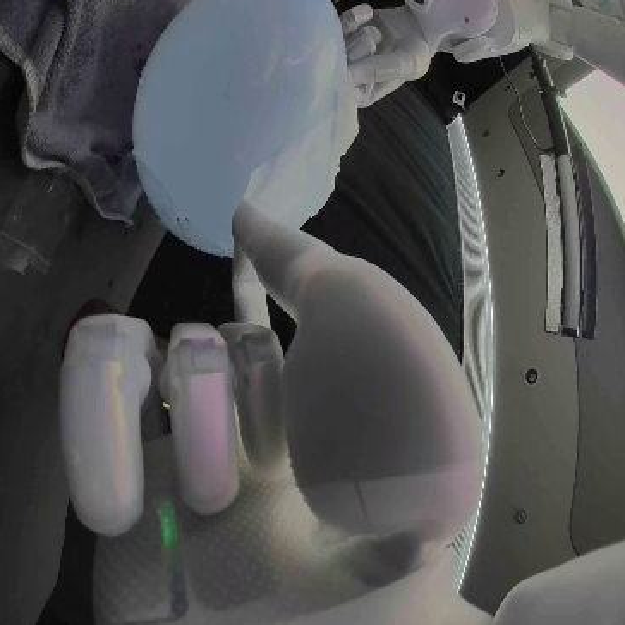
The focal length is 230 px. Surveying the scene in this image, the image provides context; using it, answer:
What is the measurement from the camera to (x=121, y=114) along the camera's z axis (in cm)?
10.2

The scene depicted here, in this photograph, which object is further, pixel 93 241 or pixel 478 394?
pixel 478 394

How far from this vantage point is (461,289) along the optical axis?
151.7cm

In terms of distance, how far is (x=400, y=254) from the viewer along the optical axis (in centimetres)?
114.3

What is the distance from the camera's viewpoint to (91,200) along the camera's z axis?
11.5 centimetres

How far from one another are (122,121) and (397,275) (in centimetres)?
114.6

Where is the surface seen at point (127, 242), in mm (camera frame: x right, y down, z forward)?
(-225, -67, 220)

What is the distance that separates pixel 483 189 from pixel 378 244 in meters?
1.295

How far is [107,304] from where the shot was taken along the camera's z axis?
19.5 centimetres

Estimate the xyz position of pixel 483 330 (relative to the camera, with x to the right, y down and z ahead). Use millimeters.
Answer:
(1152, 105, 1325)

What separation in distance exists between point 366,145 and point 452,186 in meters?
1.108

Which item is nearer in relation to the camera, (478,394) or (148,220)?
(148,220)

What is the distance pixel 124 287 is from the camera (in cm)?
25.4

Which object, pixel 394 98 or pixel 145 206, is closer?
pixel 145 206

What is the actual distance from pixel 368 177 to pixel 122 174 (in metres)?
1.122

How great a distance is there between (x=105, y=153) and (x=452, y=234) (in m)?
1.917

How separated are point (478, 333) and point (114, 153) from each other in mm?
1793

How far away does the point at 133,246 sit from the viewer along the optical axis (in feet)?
0.779

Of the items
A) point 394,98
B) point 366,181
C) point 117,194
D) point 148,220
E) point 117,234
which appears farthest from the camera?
point 394,98

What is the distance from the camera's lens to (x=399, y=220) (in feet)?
3.833

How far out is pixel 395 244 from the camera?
1.127 m

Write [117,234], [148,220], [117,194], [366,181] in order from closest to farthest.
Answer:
[117,194], [117,234], [148,220], [366,181]

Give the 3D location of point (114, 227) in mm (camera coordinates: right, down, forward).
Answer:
(-205, -70, 177)
